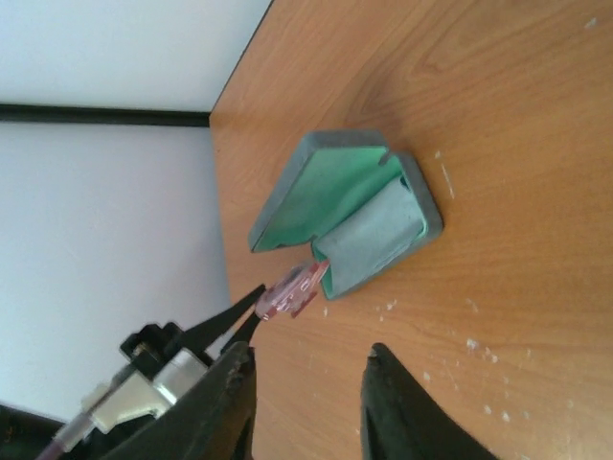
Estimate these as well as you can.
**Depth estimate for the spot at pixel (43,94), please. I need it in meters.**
0.690

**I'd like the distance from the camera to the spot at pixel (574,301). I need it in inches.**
7.1

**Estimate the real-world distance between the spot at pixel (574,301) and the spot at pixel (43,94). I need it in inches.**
33.5

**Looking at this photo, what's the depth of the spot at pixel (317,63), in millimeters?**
384

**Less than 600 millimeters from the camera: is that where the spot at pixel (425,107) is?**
yes

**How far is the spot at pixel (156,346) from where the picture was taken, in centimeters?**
26.2

